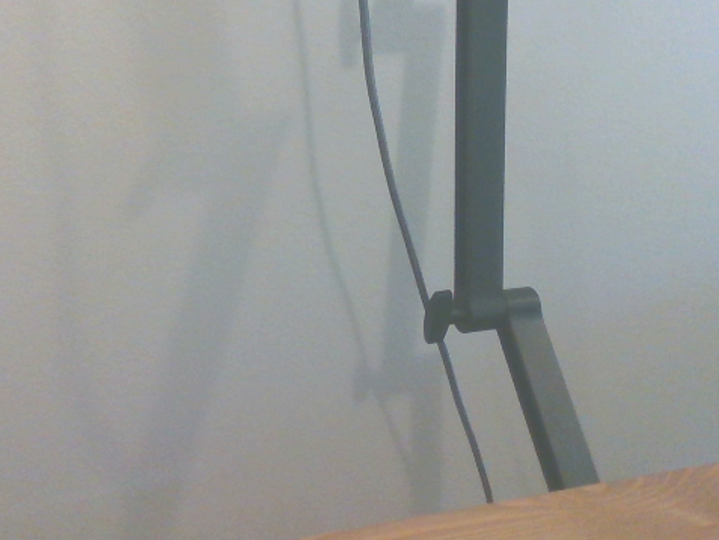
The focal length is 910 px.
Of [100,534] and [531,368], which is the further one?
[100,534]

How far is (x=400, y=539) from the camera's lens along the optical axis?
16.61 inches

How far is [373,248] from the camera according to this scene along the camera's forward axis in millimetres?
767

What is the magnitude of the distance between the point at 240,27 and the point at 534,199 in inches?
11.81

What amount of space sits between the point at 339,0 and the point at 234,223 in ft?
0.62

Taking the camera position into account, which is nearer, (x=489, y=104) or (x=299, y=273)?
(x=489, y=104)

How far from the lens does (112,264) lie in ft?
2.27

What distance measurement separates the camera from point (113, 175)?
0.67 m

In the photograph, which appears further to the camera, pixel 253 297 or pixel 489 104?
pixel 253 297

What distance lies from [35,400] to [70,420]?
34 millimetres

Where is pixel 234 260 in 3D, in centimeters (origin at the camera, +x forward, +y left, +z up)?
(72.7, 10.0, 0.8)

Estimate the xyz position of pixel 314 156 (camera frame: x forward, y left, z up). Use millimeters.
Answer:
(715, 36, 90)

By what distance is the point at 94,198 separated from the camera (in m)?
0.67

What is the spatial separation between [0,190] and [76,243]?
0.07 metres

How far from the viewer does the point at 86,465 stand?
75.4cm

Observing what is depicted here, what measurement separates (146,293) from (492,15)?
1.102 ft

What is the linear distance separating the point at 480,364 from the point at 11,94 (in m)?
0.47

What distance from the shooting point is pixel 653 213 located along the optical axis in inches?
33.42

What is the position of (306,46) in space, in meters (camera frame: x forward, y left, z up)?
(0.677, 0.039, 0.168)

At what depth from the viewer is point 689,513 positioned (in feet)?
1.54

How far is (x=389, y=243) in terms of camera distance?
2.527 ft
